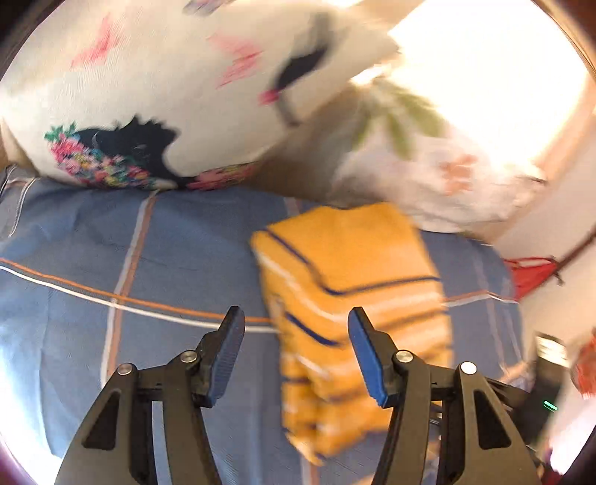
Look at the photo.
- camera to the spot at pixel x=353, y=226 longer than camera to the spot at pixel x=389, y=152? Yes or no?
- Yes
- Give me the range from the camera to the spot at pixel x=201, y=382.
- Roughly 0.060 meters.
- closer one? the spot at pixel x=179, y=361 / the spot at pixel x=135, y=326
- The spot at pixel x=179, y=361 is closer to the camera.
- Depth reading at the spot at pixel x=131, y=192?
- The depth is 0.206 meters.
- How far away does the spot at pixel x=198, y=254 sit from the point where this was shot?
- Maybe 0.214 meters.
